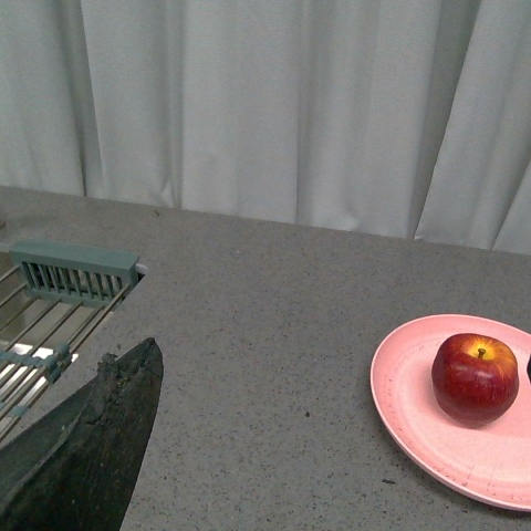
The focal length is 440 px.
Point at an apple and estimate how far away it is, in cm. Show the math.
Location: (474, 370)
Endpoints: (475, 333), (475, 424)
Size in pixels = 424 - 333 = 91 px
Real size ≈ 8.3 cm
Depth = focal length * real size / size in pixels = 440 * 8.3 / 91 = 40.1 cm
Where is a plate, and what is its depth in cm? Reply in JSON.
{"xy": [498, 464], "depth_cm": 39.1}
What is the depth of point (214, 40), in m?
0.622
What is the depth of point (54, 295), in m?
0.663
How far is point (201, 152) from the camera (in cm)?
72.7
